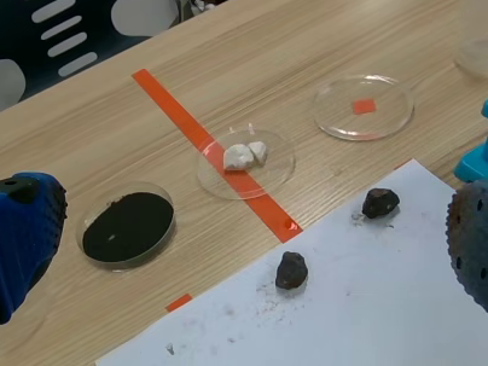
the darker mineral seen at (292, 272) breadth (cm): 2
